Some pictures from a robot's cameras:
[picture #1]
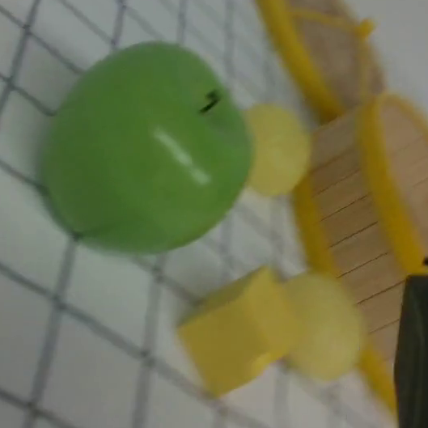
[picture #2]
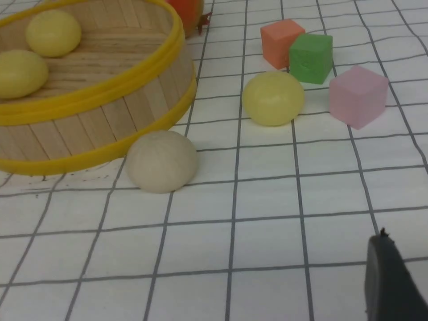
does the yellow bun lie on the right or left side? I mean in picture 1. right
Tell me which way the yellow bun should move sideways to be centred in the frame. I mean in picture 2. right
